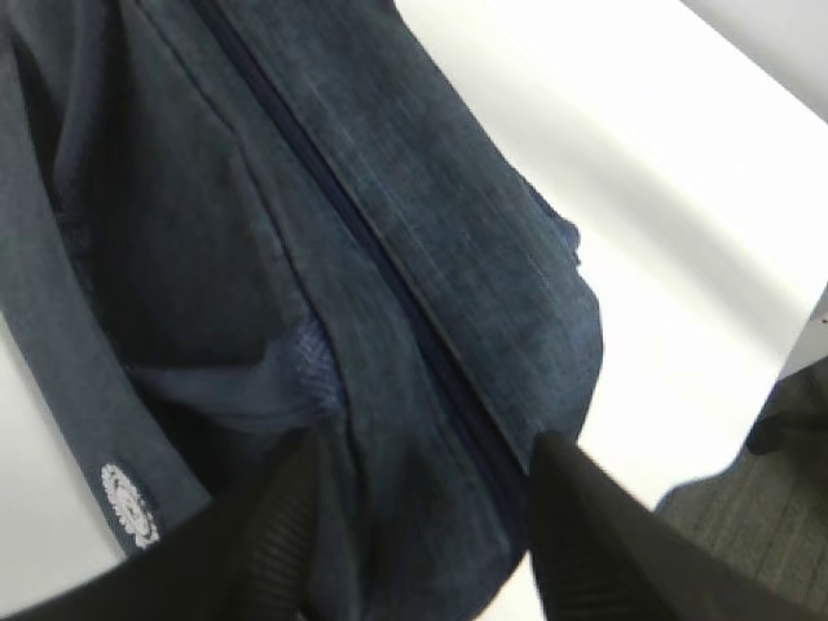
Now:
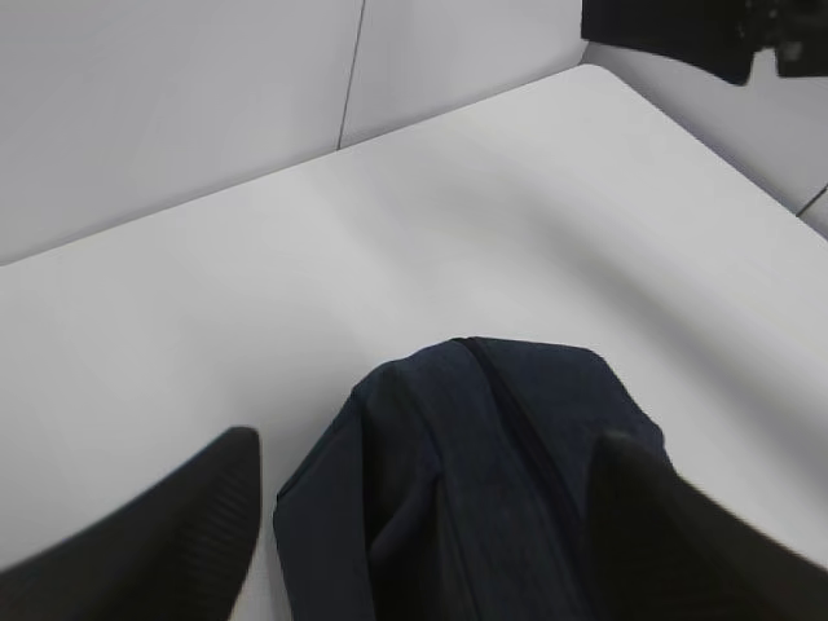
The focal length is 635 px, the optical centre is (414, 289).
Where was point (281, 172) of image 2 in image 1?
out of view
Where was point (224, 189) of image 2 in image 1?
out of view
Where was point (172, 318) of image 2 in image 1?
out of view
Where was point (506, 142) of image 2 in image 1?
out of view
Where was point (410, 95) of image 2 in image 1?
out of view
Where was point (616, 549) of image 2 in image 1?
on the gripper
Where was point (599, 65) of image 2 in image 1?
out of view
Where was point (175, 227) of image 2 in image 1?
out of view
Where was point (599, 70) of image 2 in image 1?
out of view
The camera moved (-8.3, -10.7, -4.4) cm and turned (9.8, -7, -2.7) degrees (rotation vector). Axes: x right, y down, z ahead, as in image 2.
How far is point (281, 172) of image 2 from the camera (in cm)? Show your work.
In image 1: out of view, so can't triangulate
Depth ≈ 54.7 cm
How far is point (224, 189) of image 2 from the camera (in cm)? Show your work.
In image 1: out of view, so can't triangulate
Depth ≈ 53.3 cm
